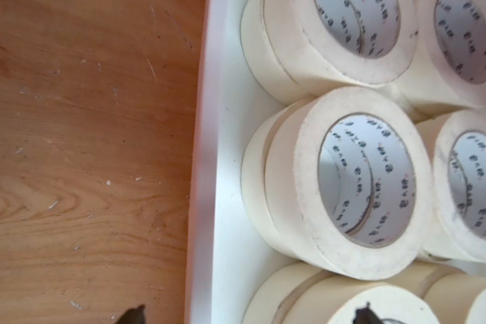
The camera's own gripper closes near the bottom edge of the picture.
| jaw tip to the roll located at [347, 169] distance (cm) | 17.1 |
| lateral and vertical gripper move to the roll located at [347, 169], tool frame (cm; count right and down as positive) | [8.2, 3.3] |
